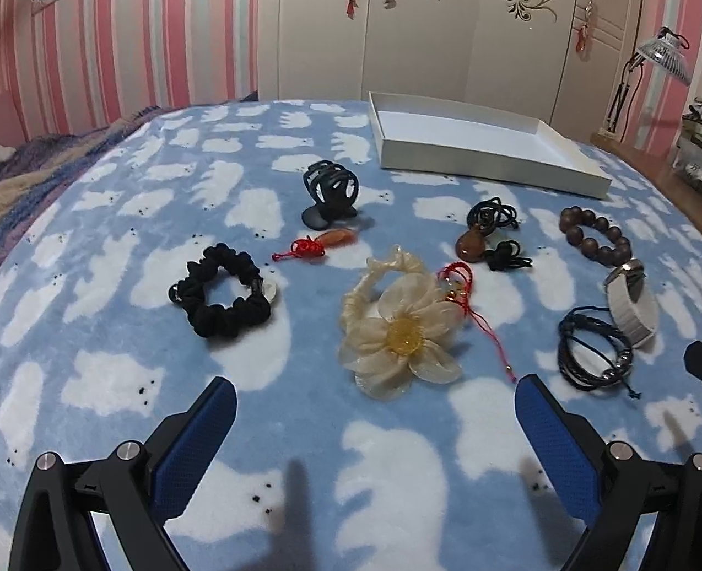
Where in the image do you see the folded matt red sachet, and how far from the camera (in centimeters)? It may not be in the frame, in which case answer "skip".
skip
Measure the spot at (593, 485) to the spot at (583, 463), straight line. Reply in plain English.
Between the spot at (593, 485) and the spot at (583, 463), the distance is 0.7 centimetres.
Can you tell how far the spot at (125, 125) is from the camera? Reply in plain English.
Along the camera's viewing axis, the spot at (125, 125) is 115.3 centimetres out.
Where in the image do you see an empty white tray, and how far from the camera (in centimeters)? It may not be in the frame, in which case answer "skip".
(490, 157), 34.7 centimetres
